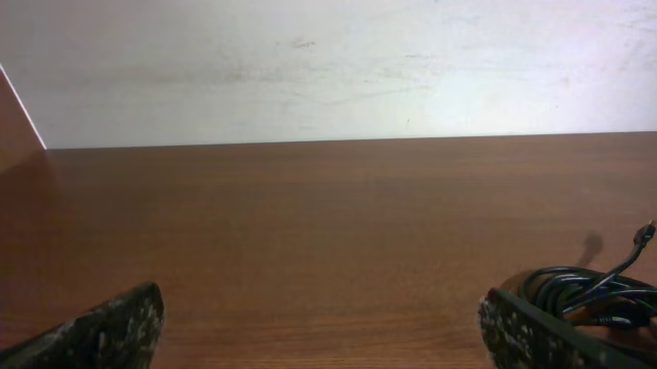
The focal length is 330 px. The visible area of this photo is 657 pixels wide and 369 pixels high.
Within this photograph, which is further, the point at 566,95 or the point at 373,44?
the point at 566,95

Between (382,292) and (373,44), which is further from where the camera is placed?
(373,44)

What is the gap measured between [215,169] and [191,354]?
330 mm

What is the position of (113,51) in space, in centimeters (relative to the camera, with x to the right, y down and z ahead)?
(-35.9, -22.2, 54.8)

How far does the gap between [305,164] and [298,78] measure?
15.2 centimetres

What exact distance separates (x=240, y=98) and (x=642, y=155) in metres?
0.675

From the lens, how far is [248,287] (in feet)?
1.061

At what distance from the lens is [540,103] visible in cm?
59.0

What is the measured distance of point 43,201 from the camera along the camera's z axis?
1.556 ft

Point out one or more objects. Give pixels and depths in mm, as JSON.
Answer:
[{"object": "white wall", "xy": [329, 62], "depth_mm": 557}]

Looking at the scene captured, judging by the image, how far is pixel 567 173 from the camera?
0.492m

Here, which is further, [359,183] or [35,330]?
[359,183]

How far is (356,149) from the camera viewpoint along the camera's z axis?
591 mm

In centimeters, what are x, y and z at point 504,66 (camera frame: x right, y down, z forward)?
(29.5, -20.1, 55.8)

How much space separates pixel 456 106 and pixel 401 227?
308mm

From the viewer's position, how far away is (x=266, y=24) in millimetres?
527

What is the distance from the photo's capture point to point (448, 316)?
28.8 cm

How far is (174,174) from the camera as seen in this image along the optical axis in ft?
1.738
